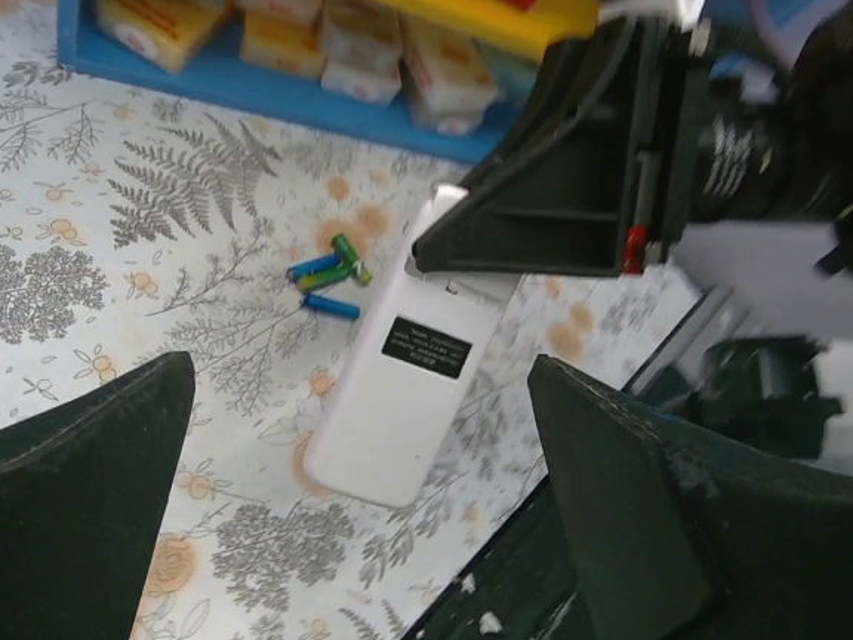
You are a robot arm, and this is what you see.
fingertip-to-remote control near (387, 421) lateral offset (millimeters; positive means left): -9
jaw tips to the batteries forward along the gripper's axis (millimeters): 203
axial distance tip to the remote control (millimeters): 35
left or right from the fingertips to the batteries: left
